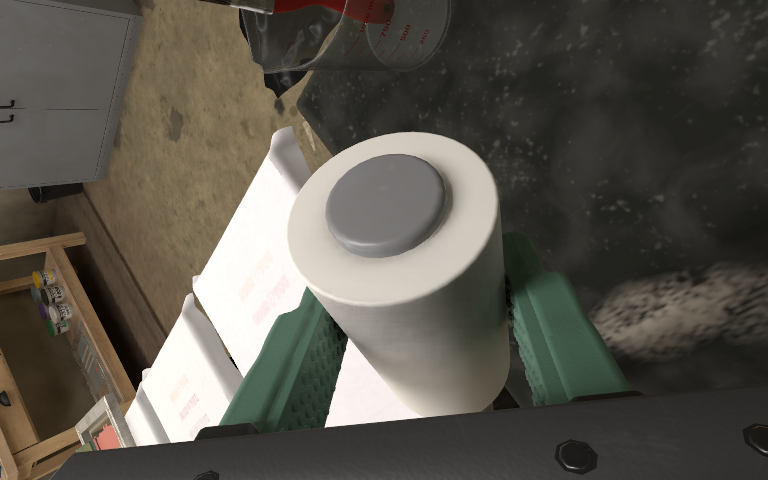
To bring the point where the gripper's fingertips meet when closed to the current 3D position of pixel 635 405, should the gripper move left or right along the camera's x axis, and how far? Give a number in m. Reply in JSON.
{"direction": "right", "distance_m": 0.020}

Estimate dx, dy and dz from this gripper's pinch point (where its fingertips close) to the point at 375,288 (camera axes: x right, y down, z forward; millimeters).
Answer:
(-15, -1, -60)

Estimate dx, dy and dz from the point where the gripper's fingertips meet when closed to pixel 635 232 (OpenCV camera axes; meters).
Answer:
(0.182, -0.017, 0.189)

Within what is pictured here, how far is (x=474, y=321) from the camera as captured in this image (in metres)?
0.108

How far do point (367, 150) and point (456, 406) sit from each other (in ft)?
0.307

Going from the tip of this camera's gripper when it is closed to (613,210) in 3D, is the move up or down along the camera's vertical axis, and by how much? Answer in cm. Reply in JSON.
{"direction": "up", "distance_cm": 3.5}

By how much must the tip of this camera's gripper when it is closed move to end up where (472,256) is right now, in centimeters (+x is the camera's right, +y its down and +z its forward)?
(0.5, -0.8, -6.2)

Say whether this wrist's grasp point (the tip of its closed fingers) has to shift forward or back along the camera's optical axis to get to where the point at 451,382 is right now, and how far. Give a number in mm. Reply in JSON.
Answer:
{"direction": "back", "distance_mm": 20}

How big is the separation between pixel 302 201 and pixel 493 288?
5.3 cm

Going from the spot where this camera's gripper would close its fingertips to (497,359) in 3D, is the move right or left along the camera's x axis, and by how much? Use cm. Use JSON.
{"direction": "right", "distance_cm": 2.4}

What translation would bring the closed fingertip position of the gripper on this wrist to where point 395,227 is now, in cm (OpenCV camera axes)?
(-1.1, -1.4, -5.7)

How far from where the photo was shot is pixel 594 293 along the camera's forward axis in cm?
36.9

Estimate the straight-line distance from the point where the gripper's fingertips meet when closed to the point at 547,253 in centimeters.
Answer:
26.9

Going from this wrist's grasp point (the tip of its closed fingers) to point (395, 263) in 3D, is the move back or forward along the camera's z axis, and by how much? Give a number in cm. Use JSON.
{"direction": "back", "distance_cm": 5.8}

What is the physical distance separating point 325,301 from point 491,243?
3.9 cm

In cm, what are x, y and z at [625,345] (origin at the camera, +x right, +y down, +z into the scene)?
(20.0, 8.7, 36.2)

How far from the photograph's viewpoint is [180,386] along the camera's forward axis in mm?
929

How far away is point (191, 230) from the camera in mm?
2323

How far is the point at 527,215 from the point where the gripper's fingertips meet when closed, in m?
0.267

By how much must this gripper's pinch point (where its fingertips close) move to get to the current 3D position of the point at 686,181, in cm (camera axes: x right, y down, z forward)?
(20.4, -5.3, 16.2)
